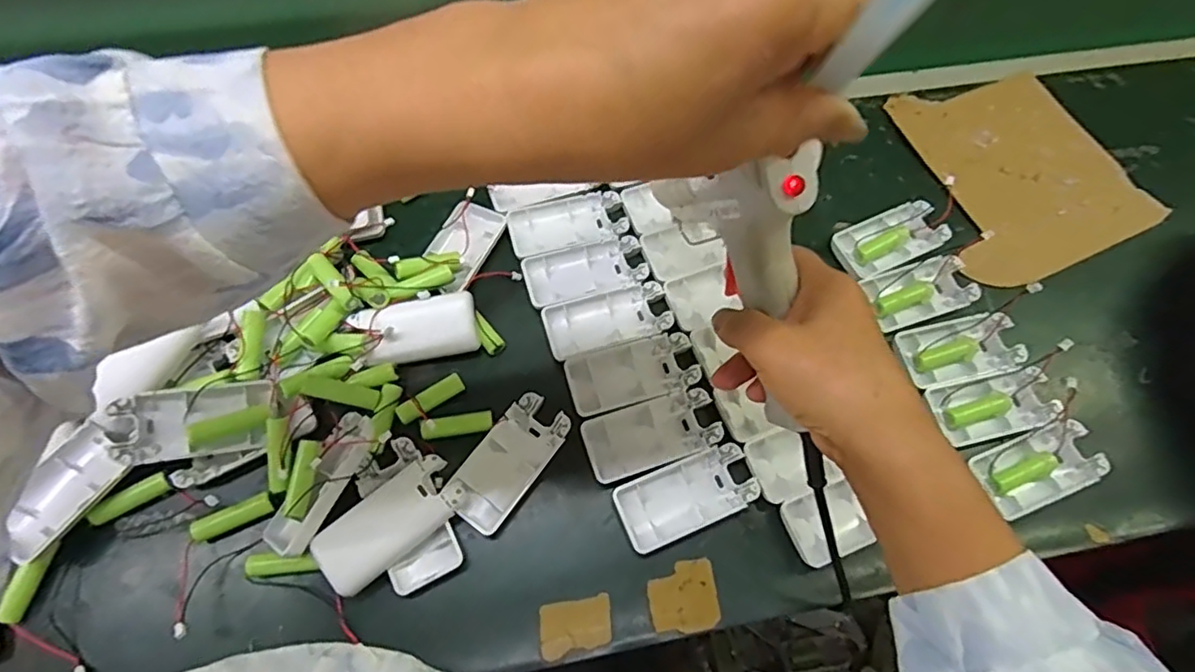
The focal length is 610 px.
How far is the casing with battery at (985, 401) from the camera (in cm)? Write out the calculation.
Endpoints: (940, 428), (1057, 399)
True size ~ 8.9 cm
Size in pixels = sqrt((1057 - 940)**2 + (428 - 399)**2) = 121 px
Depth = focal length * true size / size in pixels = 610 * 8.9 / 121 = 44.9 cm
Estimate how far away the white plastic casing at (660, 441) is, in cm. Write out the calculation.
Endpoints: (592, 466), (721, 423)
True size ~ 9.7 cm
Size in pixels = sqrt((721 - 592)**2 + (466 - 423)**2) = 136 px
Depth = focal length * true size / size in pixels = 610 * 9.7 / 136 = 43.5 cm
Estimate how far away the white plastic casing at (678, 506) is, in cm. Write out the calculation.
Endpoints: (626, 533), (754, 478)
True size ~ 9.7 cm
Size in pixels = sqrt((754 - 626)**2 + (533 - 478)**2) = 139 px
Depth = focal length * true size / size in pixels = 610 * 9.7 / 139 = 42.6 cm
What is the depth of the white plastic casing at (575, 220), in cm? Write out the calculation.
Endpoints: (512, 244), (628, 220)
True size ~ 9.8 cm
Size in pixels = sqrt((628 - 512)**2 + (244 - 220)**2) = 118 px
Depth = focal length * true size / size in pixels = 610 * 9.8 / 118 = 50.7 cm
